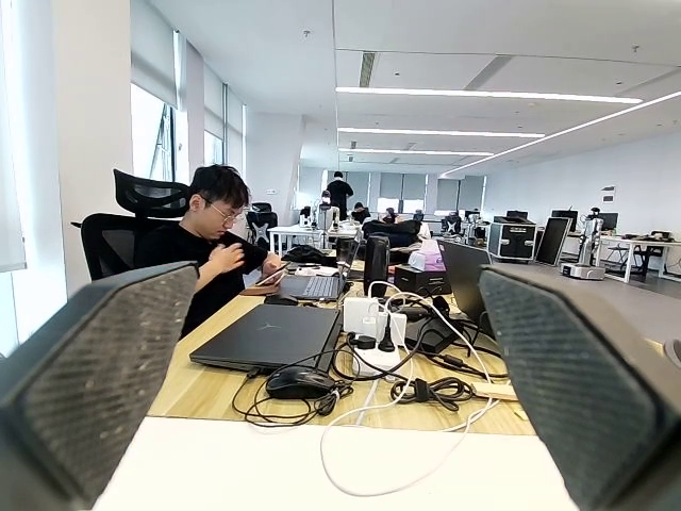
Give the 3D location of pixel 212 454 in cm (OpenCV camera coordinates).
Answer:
(-15.4, 23.3, 39.5)

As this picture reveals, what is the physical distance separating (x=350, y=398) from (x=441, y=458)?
0.17m

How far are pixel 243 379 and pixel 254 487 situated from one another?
24.5cm

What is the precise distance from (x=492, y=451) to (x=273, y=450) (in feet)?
0.92

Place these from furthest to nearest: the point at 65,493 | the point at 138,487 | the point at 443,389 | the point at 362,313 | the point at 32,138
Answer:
the point at 32,138 > the point at 362,313 > the point at 443,389 > the point at 138,487 > the point at 65,493

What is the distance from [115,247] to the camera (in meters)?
1.14

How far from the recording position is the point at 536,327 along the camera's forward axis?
0.221 feet

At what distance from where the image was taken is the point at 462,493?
352 millimetres

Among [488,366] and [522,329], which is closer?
[522,329]

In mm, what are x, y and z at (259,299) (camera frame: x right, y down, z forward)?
(-271, 124, 1098)

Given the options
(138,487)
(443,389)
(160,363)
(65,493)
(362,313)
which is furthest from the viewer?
(362,313)

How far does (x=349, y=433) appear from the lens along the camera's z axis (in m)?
0.44

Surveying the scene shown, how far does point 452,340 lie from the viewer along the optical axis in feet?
2.54

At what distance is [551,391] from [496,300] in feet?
0.08

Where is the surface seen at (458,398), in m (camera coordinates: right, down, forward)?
(0.198, 0.224, 0.533)

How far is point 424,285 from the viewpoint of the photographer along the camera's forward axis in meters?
1.24

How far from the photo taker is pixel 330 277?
1422 millimetres

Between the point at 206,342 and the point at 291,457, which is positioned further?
the point at 206,342

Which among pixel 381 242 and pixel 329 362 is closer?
pixel 329 362

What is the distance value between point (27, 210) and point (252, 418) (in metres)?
1.38

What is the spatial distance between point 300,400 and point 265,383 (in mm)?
83

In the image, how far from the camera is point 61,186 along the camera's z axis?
1216 mm

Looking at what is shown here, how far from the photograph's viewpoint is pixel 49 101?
1157 millimetres
